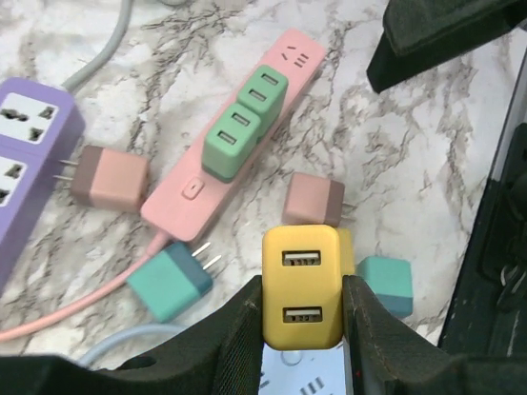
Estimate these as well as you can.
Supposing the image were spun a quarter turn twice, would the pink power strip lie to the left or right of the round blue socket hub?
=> right
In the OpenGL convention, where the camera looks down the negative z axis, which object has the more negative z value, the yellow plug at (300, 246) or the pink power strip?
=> the pink power strip
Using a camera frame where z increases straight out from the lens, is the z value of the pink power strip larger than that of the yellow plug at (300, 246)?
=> yes
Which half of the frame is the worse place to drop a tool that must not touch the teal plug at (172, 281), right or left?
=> left
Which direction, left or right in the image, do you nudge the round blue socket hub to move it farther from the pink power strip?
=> right
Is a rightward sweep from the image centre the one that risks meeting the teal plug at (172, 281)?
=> no
